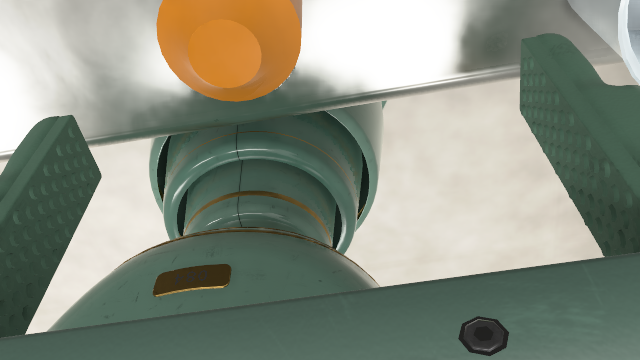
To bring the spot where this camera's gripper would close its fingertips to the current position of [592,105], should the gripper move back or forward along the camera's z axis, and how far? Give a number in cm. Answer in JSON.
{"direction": "back", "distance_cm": 4.0}

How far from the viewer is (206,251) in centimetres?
47.8

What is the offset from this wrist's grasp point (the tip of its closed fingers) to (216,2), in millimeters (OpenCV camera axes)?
(-39, -60, 108)

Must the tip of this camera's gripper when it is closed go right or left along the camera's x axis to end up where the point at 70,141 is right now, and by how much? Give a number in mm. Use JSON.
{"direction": "left", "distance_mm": 56}

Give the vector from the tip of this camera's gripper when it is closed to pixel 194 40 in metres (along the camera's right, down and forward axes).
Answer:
(-0.049, -0.044, 0.110)

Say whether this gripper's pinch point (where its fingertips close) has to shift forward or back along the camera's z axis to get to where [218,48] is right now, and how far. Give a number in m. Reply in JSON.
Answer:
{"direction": "forward", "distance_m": 0.112}

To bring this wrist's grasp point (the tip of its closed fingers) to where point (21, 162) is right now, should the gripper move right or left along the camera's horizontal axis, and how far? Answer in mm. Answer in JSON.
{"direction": "left", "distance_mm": 61}

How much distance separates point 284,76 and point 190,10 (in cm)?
5.5

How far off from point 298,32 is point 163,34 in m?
0.063

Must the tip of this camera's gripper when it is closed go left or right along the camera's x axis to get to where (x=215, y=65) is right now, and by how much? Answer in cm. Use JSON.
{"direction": "left", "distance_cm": 4.1}

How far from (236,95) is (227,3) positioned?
0.163 ft

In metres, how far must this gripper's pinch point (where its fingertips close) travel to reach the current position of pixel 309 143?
0.552

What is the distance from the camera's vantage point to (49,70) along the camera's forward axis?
0.366 meters

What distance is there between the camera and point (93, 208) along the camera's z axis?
150.4 centimetres

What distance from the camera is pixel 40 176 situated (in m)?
0.132

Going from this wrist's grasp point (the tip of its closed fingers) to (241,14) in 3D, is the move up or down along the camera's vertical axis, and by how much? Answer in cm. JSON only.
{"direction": "up", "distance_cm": 5.4}

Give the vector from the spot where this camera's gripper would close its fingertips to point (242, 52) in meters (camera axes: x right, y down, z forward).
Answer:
(-0.029, -0.039, 0.113)

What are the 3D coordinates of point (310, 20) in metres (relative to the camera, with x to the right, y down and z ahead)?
(-0.006, -0.093, 0.350)

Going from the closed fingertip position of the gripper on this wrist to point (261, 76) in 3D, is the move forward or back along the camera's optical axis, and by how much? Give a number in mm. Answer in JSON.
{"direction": "forward", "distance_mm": 128}

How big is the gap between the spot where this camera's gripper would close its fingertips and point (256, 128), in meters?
0.550
